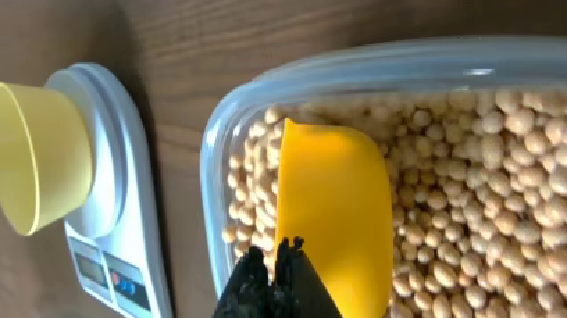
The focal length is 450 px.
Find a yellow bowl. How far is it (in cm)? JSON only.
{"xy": [35, 129], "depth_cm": 30.9}
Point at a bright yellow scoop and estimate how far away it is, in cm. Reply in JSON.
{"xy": [335, 208], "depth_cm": 11.5}
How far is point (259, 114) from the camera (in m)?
0.174
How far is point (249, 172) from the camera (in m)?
0.182
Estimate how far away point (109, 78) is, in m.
0.351
